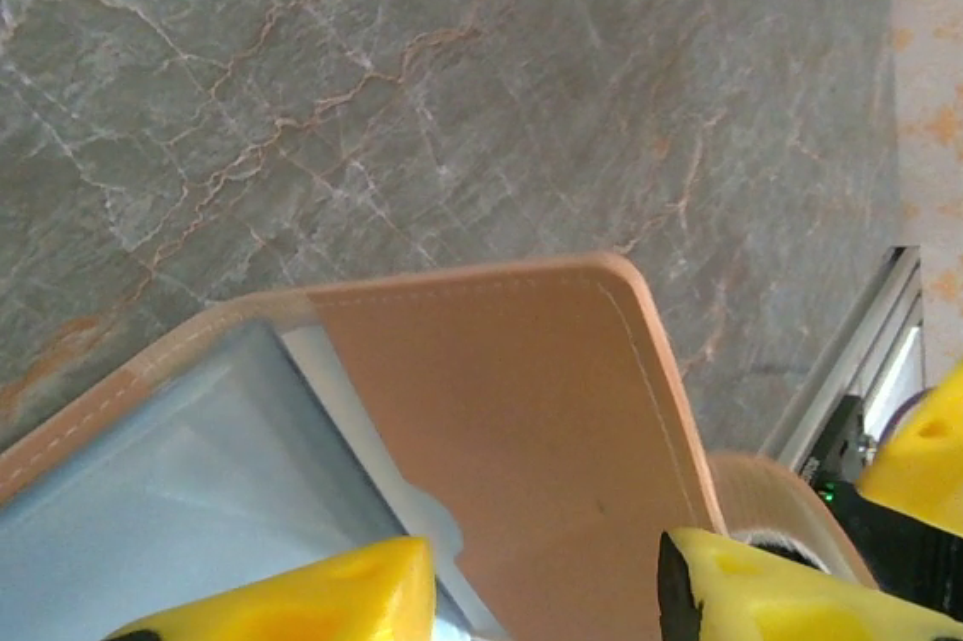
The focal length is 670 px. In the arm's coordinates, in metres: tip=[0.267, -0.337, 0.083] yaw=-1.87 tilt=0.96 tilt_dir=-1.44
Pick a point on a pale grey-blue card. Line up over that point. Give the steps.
Pale grey-blue card: at (154, 505)
Spot straight below the gripper: (276, 468)
Error right in the picture ≈ -0.024 m
Error up in the picture ≈ 0.000 m
Picture right, in the arm's axes = (cos(yaw), sin(yaw)) = (cos(-1.87), sin(-1.87)) = (-0.295, -0.956)
Picture up, in the arm's axes = (-sin(yaw), cos(yaw)) = (0.956, -0.295)
Move = error right * picture right + error up * picture up = -0.024 * (-0.295, -0.956) + 0.000 * (0.956, -0.295) = (0.007, 0.023) m
New position = tip + move = (0.267, -0.337) + (0.007, 0.023) = (0.274, -0.314) m
Length of the move = sqrt(0.007^2 + 0.023^2) = 0.024 m
Lined up before the move (within 0.02 m)? 0.024 >= 0.02, so no
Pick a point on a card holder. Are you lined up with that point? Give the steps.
Card holder: at (510, 452)
Spot straight below the gripper: (276, 468)
Error right in the picture ≈ 0.013 m
Error up in the picture ≈ 0.010 m
Picture right, in the arm's axes = (cos(yaw), sin(yaw)) = (cos(-1.87), sin(-1.87)) = (-0.295, -0.956)
Picture up, in the arm's axes = (-sin(yaw), cos(yaw)) = (0.956, -0.295)
Move = error right * picture right + error up * picture up = 0.013 * (-0.295, -0.956) + 0.010 * (0.956, -0.295) = (0.006, -0.015) m
New position = tip + move = (0.267, -0.337) + (0.006, -0.015) = (0.273, -0.352) m
Length of the move = sqrt(0.006^2 + (-0.015)^2) = 0.016 m
Lined up (within 0.02 m)? 0.016 < 0.02, so yes
